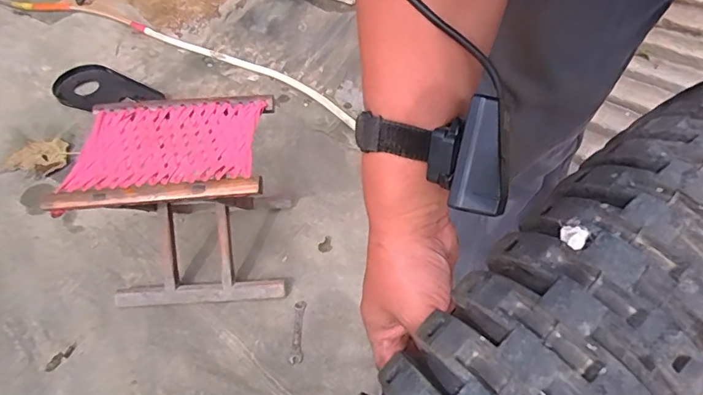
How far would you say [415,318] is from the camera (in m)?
0.301

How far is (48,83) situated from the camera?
1387 mm

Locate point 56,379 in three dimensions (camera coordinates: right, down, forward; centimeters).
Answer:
(-49.5, 30.6, 79.5)

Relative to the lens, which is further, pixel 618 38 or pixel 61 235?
pixel 61 235

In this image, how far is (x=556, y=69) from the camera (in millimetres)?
416

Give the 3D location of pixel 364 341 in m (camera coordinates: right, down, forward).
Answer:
(0.021, 0.246, 0.810)

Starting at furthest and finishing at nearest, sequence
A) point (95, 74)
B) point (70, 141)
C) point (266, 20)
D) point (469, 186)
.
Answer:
1. point (266, 20)
2. point (95, 74)
3. point (70, 141)
4. point (469, 186)

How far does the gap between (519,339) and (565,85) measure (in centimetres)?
38.2

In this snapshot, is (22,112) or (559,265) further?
(22,112)

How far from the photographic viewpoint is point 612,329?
3.94 inches

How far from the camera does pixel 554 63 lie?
0.414m

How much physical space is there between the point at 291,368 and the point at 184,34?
1200mm

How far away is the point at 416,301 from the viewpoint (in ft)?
0.989

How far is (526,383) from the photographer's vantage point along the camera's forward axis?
9.7cm

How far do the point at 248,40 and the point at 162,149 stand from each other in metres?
0.866

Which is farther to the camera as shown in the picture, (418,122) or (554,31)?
(554,31)

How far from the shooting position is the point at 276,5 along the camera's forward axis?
1573mm

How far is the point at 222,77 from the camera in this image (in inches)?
56.32

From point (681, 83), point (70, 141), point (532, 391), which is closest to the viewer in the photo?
point (532, 391)

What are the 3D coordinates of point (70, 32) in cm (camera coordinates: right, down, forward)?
(-88.8, -52.2, 149.6)

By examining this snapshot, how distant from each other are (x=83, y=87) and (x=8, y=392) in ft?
2.924

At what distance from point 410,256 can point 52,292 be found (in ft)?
2.900

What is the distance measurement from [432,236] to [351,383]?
52.0 cm
